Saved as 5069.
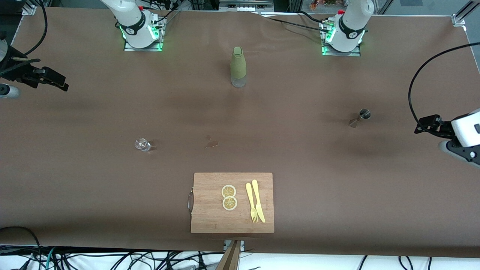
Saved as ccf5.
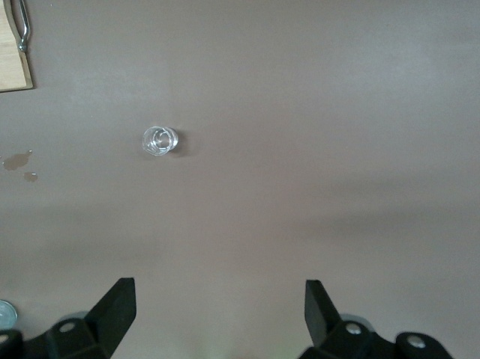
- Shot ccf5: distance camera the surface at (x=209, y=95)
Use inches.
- 21 in
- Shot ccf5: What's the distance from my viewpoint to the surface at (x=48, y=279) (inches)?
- 24 in
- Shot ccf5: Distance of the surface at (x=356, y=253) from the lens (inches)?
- 23 in
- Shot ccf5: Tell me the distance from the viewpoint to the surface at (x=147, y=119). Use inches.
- 21 in
